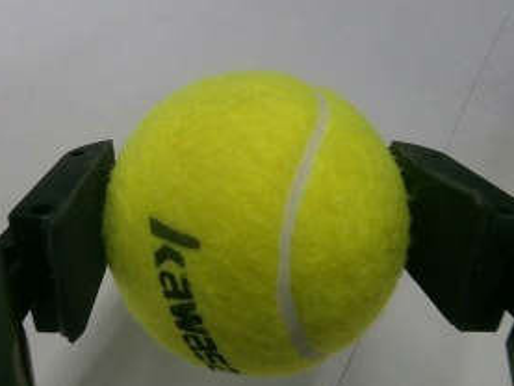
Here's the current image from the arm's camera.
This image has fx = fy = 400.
(1) Is the yellow tennis ball located at x=258, y=218's width bigger than 30 mm?
[1] No
[2] Yes
Solution: 2
